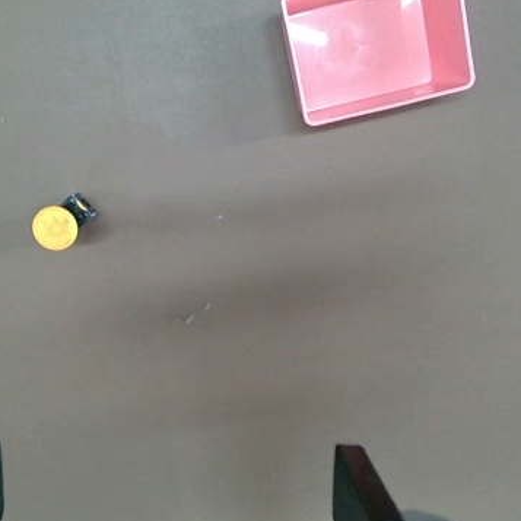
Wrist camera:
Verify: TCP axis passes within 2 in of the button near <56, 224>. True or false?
false
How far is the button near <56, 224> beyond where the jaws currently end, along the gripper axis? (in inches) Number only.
13.1
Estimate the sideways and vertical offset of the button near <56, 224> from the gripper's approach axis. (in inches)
left by 4.7, up by 1.9
